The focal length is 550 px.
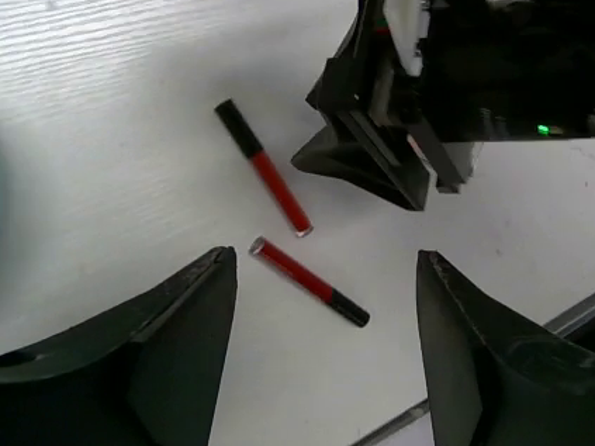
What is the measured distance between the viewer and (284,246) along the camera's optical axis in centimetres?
38.4

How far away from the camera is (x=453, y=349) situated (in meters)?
0.09

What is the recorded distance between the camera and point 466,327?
89 millimetres

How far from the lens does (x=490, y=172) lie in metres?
0.45

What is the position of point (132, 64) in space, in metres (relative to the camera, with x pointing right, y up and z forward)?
(-0.097, 0.095, 0.332)

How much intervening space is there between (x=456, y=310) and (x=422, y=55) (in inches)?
4.93

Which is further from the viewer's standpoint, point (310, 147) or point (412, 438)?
point (412, 438)

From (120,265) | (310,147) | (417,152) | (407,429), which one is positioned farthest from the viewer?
(407,429)

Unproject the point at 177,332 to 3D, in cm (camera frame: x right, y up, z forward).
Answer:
(-2.1, -1.9, 10.1)

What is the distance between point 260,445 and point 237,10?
0.970 feet

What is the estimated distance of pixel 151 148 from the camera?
1.124ft

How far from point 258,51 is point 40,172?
0.15m

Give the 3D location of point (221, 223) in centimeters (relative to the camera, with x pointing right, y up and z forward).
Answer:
(-4.9, 0.0, 36.5)

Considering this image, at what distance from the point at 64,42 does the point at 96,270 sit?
0.435ft

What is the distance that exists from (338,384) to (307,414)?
31 mm

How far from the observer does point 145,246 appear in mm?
350

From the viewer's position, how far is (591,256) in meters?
0.50

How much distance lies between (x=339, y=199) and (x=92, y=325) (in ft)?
1.01

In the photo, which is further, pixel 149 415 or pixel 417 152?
pixel 417 152

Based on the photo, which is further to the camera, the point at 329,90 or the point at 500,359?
the point at 329,90

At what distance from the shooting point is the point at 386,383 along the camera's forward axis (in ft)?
1.42

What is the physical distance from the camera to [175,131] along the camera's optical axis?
1.137 feet

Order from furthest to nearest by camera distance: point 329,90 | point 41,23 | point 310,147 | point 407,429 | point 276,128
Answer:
1. point 407,429
2. point 276,128
3. point 41,23
4. point 310,147
5. point 329,90
